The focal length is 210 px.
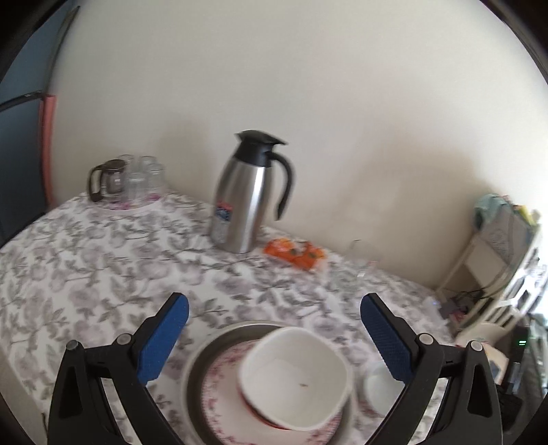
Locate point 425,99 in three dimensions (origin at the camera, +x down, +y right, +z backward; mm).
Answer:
(-394, 440, -386)

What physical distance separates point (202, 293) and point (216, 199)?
20.6cm

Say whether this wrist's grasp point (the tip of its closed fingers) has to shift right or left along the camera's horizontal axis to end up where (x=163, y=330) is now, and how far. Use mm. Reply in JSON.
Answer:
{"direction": "left", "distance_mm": 48}

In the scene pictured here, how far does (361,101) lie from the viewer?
0.44m

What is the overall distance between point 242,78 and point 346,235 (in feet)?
1.86

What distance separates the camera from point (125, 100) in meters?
0.51

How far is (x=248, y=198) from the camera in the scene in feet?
1.41

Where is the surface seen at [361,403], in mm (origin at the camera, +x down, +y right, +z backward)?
(291, 153, -254)

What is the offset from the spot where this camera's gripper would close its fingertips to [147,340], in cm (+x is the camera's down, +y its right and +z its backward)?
(0.6, -4.9, 6.6)

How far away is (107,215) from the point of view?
435mm

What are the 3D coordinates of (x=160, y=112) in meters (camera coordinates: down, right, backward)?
(-0.407, -0.375, -0.535)

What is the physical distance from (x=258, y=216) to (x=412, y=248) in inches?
21.37

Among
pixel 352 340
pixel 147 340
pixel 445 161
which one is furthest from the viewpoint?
pixel 445 161

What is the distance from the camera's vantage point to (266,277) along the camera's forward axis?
1.471ft

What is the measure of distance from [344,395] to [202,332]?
0.780 ft

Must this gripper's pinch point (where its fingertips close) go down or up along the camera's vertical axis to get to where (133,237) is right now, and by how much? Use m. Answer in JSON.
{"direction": "up", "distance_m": 0.031}

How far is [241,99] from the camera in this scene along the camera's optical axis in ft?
1.62

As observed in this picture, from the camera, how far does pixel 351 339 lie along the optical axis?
0.37 m

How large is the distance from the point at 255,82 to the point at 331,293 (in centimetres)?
58.6

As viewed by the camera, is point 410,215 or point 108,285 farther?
point 410,215

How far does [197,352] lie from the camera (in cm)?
22.0

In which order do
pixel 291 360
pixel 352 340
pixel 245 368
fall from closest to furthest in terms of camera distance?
pixel 245 368 < pixel 291 360 < pixel 352 340

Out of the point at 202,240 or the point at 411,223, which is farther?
the point at 411,223

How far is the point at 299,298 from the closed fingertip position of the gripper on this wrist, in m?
0.32

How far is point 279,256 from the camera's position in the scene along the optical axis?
0.50 m

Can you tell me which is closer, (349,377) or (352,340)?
(349,377)

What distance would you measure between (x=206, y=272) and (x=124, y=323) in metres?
0.19
